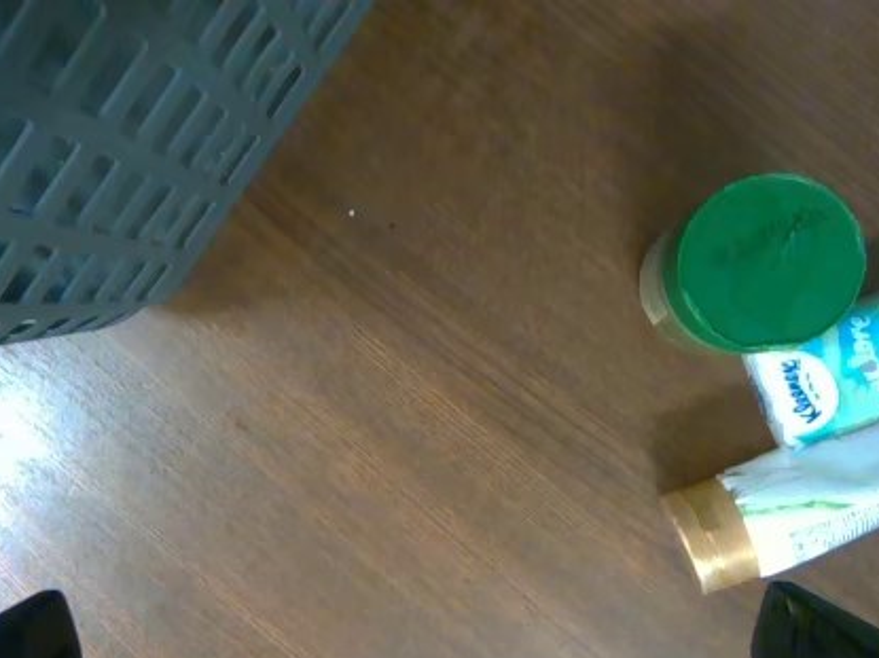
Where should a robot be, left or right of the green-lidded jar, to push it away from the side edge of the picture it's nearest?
Right.
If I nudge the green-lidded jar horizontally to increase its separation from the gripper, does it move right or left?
Right.
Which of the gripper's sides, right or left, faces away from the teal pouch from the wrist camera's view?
Left.
